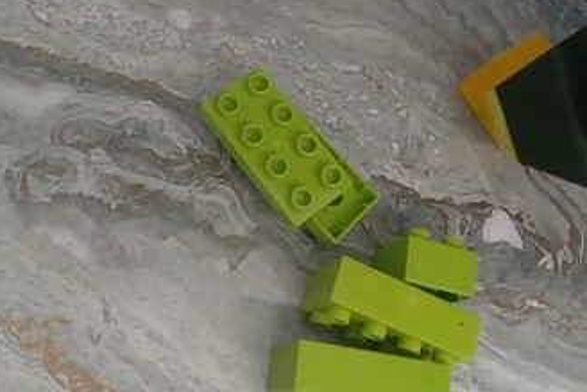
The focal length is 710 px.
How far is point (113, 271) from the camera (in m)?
0.282
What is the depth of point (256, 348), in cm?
28.8
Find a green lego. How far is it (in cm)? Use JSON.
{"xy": [324, 376], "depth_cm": 26.0}
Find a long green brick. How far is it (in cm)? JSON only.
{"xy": [353, 296], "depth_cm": 27.1}
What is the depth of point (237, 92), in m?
0.292
